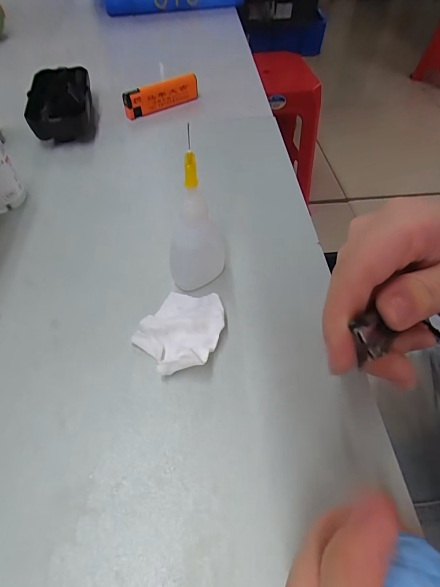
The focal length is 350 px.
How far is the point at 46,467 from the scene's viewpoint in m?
0.163

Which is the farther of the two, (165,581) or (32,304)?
(32,304)

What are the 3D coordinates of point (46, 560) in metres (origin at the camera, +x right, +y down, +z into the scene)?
(-0.071, 0.109, 0.143)

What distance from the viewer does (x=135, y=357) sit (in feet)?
0.644

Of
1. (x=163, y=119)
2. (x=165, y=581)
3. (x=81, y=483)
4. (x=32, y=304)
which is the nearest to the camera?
(x=165, y=581)

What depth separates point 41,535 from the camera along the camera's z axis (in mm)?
148

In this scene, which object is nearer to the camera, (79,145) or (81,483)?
(81,483)

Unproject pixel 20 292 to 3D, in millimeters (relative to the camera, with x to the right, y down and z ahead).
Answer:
(-127, 0, 223)

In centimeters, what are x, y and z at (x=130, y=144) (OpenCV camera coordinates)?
(-8.4, -13.9, 32.7)

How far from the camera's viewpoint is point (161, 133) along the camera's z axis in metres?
0.341

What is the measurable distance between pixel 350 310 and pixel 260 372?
7.9 cm

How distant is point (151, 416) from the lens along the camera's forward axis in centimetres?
17.8

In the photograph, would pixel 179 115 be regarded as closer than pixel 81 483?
No

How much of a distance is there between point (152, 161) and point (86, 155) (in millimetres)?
58

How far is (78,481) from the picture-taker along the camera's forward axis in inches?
6.28

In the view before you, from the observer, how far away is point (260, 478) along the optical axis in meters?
0.161

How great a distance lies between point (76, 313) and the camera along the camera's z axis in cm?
21.5

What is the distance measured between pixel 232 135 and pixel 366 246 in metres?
0.287

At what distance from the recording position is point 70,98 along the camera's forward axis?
309mm

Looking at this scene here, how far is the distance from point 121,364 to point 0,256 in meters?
0.126

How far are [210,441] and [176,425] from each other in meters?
0.019

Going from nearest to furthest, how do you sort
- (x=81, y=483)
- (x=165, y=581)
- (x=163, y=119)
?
1. (x=165, y=581)
2. (x=81, y=483)
3. (x=163, y=119)

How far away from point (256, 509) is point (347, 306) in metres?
0.098
